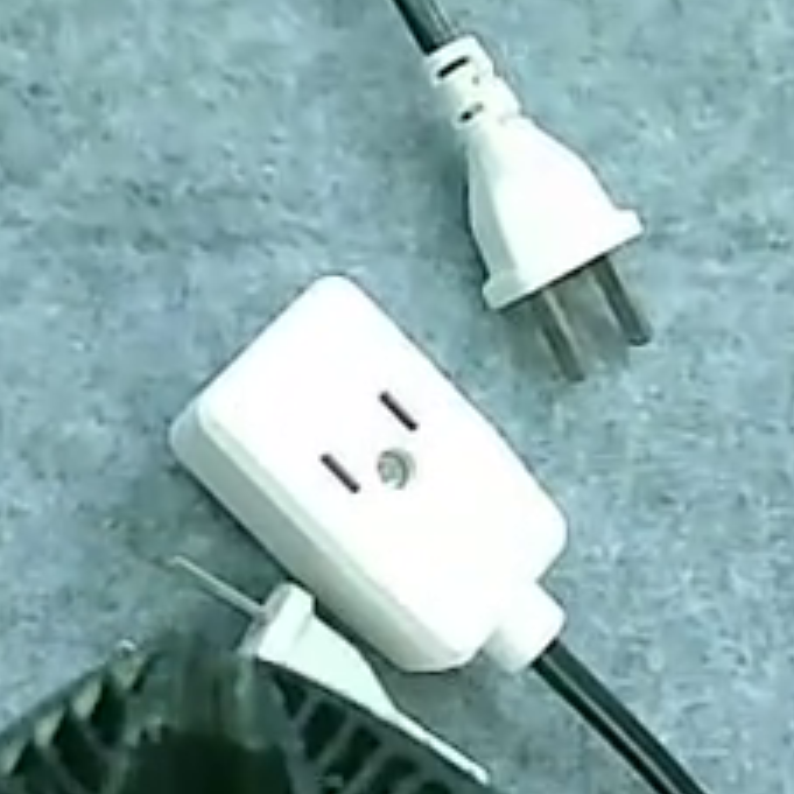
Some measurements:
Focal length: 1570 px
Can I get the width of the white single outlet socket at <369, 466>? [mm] 32 millimeters
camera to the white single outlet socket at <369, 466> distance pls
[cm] 20.5 centimeters
